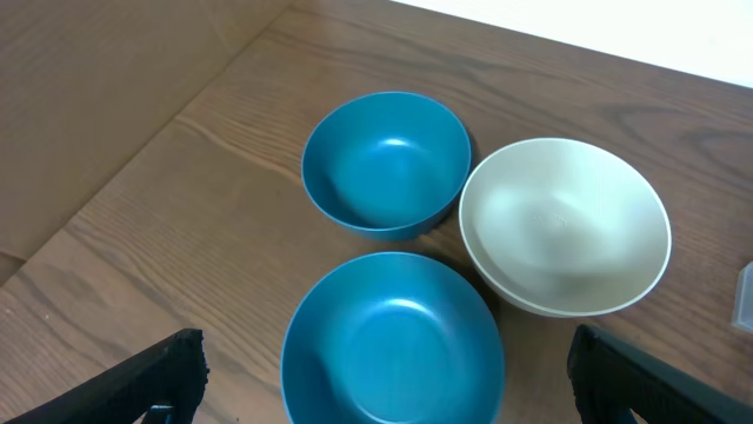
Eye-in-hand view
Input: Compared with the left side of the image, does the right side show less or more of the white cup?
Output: More.
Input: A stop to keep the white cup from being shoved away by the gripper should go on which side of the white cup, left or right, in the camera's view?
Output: Right.
